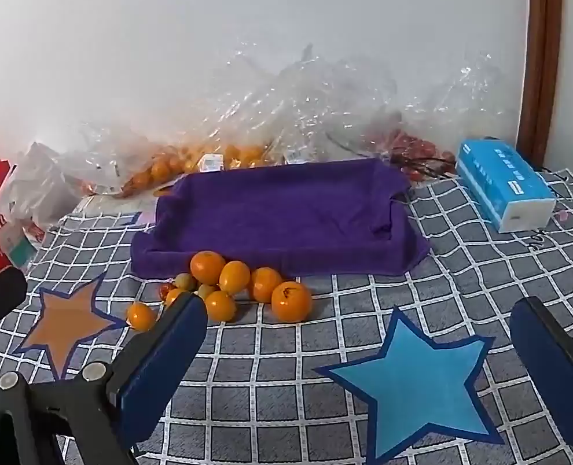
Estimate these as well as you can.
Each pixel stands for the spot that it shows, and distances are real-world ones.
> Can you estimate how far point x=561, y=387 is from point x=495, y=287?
Around 32.3 cm.
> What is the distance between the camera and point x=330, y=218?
It's roughly 49.7 cm from the lens.
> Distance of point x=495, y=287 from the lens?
Somewhere near 34.2 cm.
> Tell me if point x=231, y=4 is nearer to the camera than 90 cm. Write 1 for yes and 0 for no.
1
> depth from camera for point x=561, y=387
It's 6.3 cm away.
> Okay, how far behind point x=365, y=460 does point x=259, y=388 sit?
Just about 6.3 cm.
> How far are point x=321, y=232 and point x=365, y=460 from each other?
The distance is about 30.0 cm.
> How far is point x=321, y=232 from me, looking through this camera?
Its depth is about 47.8 cm.
